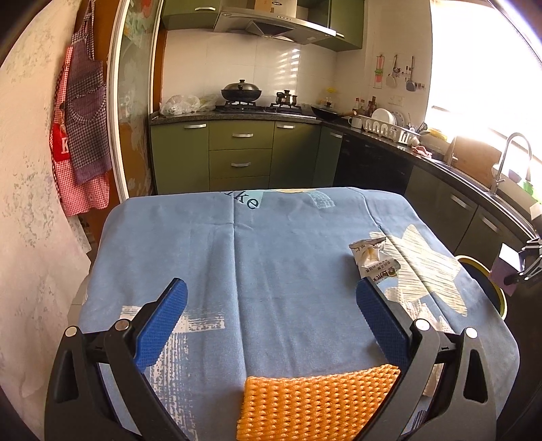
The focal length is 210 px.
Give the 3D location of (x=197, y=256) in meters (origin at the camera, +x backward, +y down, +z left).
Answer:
(-0.255, 0.041, 0.090)

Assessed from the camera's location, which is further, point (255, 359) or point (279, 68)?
point (279, 68)

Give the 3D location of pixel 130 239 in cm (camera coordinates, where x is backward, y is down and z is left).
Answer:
(-25.6, 2.2, 20.2)

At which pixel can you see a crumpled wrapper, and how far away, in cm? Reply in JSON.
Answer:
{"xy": [373, 258], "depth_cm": 24.6}

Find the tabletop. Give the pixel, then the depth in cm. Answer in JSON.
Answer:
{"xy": [271, 258], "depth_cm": 26.8}

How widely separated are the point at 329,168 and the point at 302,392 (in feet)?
5.112

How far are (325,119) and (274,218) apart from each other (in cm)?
161.8

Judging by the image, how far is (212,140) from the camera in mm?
1310

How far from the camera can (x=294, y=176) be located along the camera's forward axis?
167.5 centimetres

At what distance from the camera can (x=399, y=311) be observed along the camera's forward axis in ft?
0.233

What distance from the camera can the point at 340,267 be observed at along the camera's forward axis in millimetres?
266

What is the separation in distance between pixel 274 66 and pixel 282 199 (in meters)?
1.856

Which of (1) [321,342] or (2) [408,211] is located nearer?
(1) [321,342]

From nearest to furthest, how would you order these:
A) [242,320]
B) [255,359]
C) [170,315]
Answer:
[170,315] → [255,359] → [242,320]

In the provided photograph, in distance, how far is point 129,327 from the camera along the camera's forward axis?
0.199ft

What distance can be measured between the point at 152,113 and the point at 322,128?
1.277m

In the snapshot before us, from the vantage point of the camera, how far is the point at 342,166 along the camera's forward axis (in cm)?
136.2

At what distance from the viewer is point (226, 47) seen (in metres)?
1.315

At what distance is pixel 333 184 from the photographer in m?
1.495
